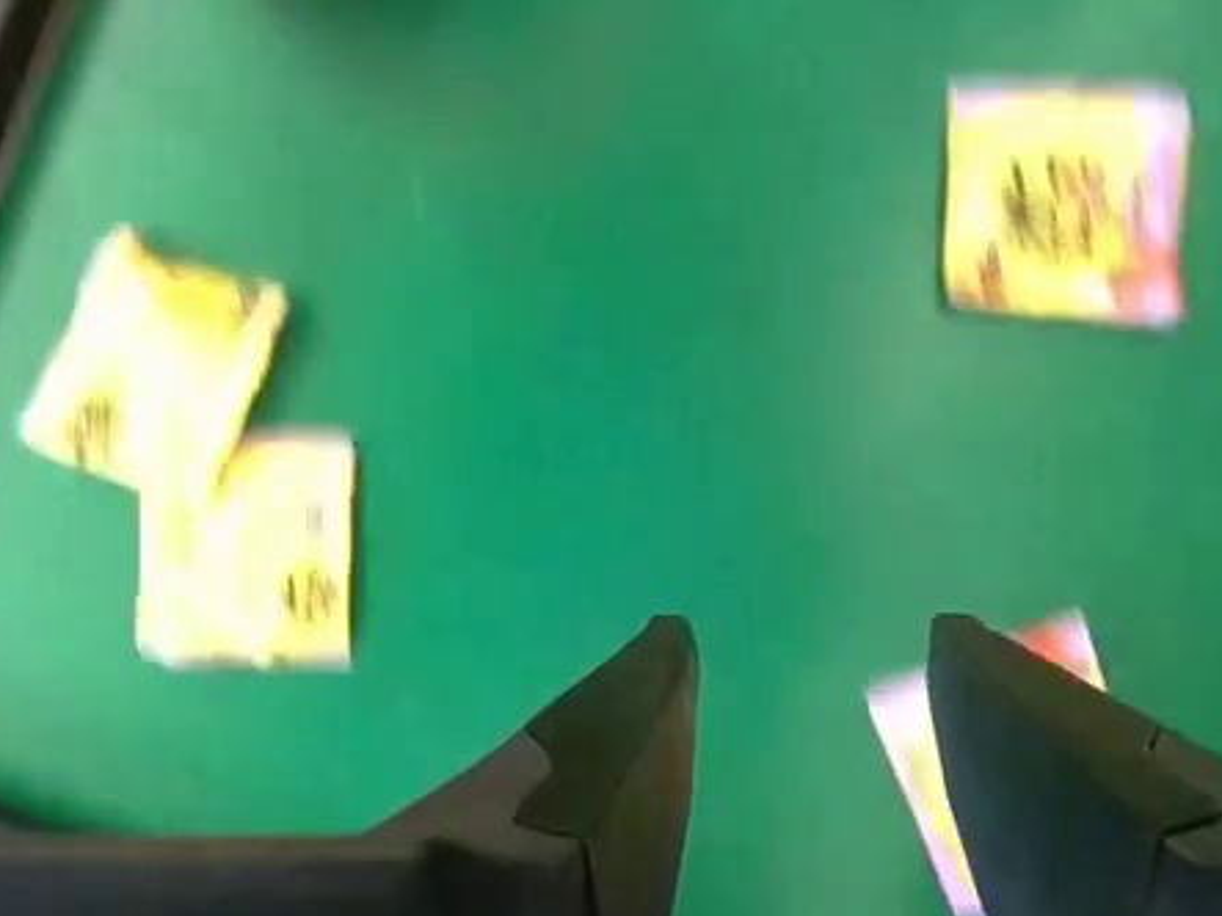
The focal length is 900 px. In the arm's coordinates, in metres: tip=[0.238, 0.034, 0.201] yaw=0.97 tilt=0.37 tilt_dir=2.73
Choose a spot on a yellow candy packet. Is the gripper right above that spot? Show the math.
Yellow candy packet: pixel (150, 376)
Where the gripper would land: (817, 569)
Offset right in the picture ~ -0.238 m
Offset up in the picture ~ 0.071 m
Picture right, in the arm's axes = (cos(yaw), sin(yaw)) = (cos(0.97), sin(0.97)) = (0.565, 0.825)
Picture up, in the arm's axes = (-sin(yaw), cos(yaw)) = (-0.825, 0.565)
Move = offset right * picture right + offset up * picture up = -0.238 * (0.565, 0.825) + 0.071 * (-0.825, 0.565) = (-0.193, -0.156) m
Goal = tip + move = (0.238, 0.034) + (-0.193, -0.156) = (0.045, -0.122) m
Distance to move = sqrt((-0.193)**2 + (-0.156)**2) = 0.248 m
Lined up (within 0.02 m)? 0.248 >= 0.02, so no
